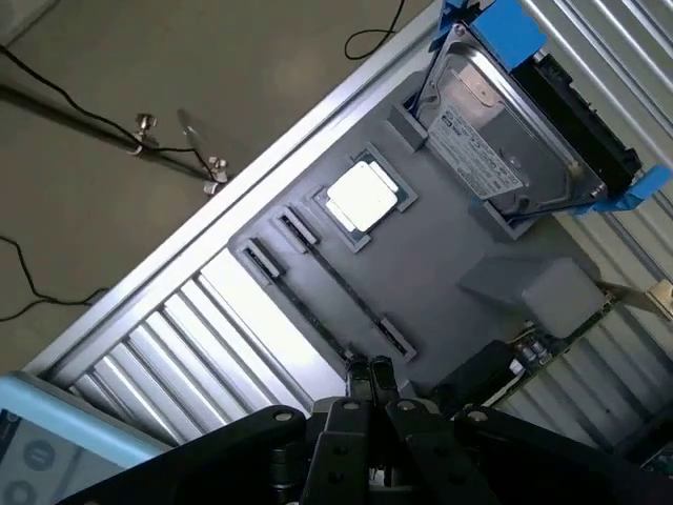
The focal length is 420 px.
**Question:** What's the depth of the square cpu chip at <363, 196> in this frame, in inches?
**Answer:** 12.0 inches from the camera.

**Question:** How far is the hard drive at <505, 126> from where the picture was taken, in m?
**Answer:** 0.193 metres or so.

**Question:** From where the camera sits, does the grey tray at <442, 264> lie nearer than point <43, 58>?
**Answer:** Yes.

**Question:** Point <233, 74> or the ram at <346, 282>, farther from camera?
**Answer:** Point <233, 74> is further away.

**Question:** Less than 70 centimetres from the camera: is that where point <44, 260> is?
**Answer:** No.

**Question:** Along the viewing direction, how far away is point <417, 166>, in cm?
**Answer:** Close to 31.8 centimetres.

